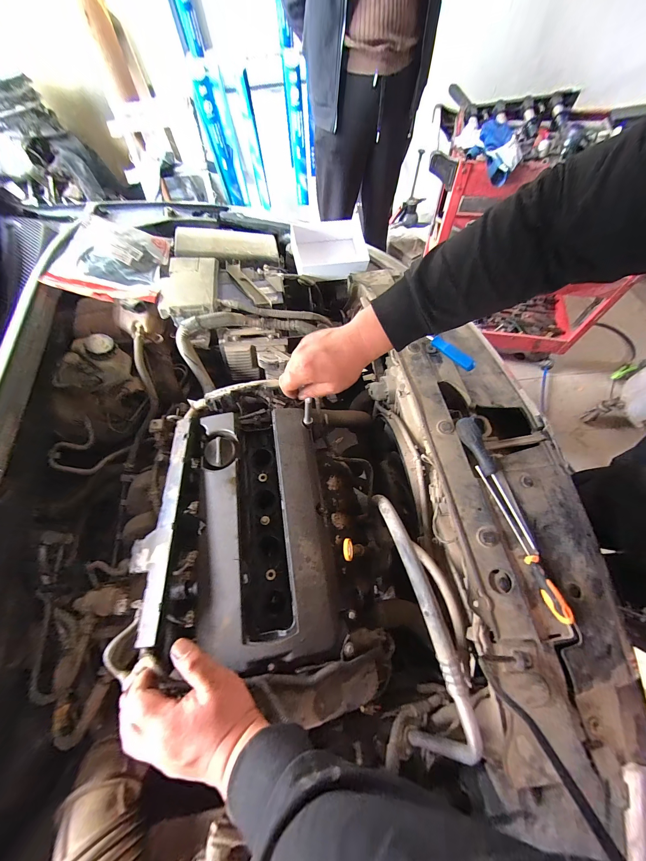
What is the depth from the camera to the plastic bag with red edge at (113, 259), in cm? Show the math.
Opposite edges: (47, 268), (156, 301)
Actual size across the view: about 25.3 cm
Size in pixels = sqrt((156 - 47)^2 + (301 - 268)^2) = 114 px
Focal length: about 290 px
Depth = focal length * actual size / size in pixels = 290 * 25.3 / 114 = 64.4 cm
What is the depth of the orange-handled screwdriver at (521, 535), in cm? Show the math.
Opposite edges: (491, 475), (569, 627)
Actual size across the view: about 25.6 cm
Size in pixels = sqrt((569 - 491)^2 + (627 - 475)^2) = 171 px
Depth = focal length * actual size / size in pixels = 290 * 25.6 / 171 = 43.4 cm
